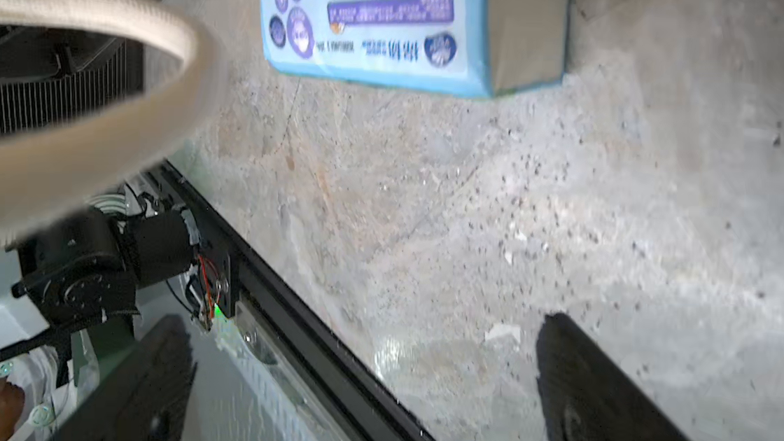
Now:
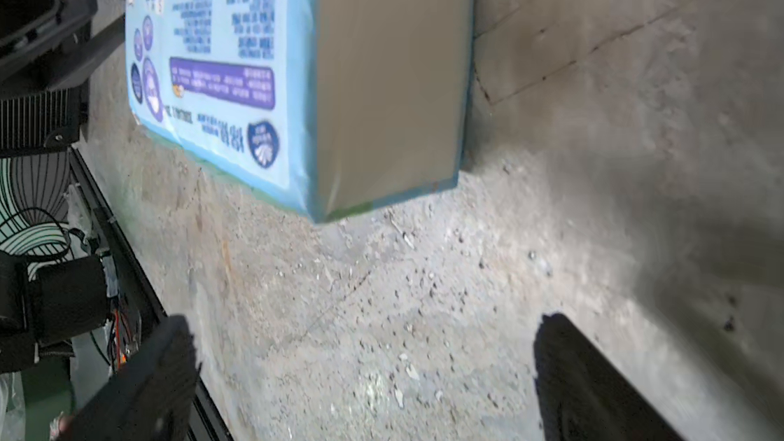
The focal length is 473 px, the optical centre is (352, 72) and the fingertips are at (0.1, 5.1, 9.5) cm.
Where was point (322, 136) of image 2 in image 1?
[493, 37]
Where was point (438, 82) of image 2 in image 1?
[551, 4]
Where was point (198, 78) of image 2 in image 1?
[365, 13]
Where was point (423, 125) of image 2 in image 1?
[544, 35]
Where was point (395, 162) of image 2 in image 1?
[530, 60]
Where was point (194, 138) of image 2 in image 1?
[353, 63]
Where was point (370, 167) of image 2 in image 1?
[518, 62]
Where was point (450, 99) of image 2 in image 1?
[558, 17]
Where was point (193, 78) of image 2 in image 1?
[358, 14]
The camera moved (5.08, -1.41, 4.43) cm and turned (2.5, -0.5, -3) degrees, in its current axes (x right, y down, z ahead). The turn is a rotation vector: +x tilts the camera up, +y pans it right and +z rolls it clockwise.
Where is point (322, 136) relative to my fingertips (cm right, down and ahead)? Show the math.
Match in image 1: (493, 37)
Lens distortion: small
With the camera's turn undone = (493, 37) rotated by (-2.5, 0.5, 3) degrees = (498, 65)
Disparity in x = 498 − 322 = 176 px
Pixels from centre = 498 − 352 = 146 px
Depth = (focal length × move right − pixels from centre × move ahead) ÷ disparity = (473 × 5.08 − 146 × 4.43) ÷ 176 = (2402.84 − 646.78) ÷ 176 = 1756.06 ÷ 176 = 10.0 cm
Right of the camera = (x − centre x) × depth ÷ focal length = (322 − 352) × 10.0 ÷ 473 = -0.6 cm
Down from the camera = (y − centre y) × depth ÷ focal length = (136 − 72) × 10.0 ÷ 473 = 1.4 cm
Offset = (right, down, depth) − fingertips = (-0.6, 1.4, 10.0) − (0.1, 5.1, 9.5) = (-0.7, -3.7, 0.5) cm
Between the fingers? no
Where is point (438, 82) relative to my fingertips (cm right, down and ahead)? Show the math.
Match in image 1: (551, 4)
Lens distortion: small
With the camera's turn undone = (551, 4) rotated by (-2.5, 0.5, 3) degrees = (558, 35)
Disparity in x = 558 − 438 = 120 px
Pixels from centre = 558 − 352 = 206 px
Depth = (focal length × move right − pixels from centre × move ahead) ÷ disparity = (473 × 5.08 − 206 × 4.43) ÷ 120 = (2402.84 − 912.58) ÷ 120 = 1490.26 ÷ 120 = 12.4 cm
Right of the camera = (x − centre x) × depth ÷ focal length = (438 − 352) × 12.4 ÷ 473 = 2.3 cm
Down from the camera = (y − centre y) × depth ÷ focal length = (82 − 72) × 12.4 ÷ 473 = 0.3 cm
Offset = (right, down, depth) − fingertips = (2.3, 0.3, 12.4) − (0.1, 5.1, 9.5) = (2.2, -4.8, 2.9) cm
Between the fingers? no
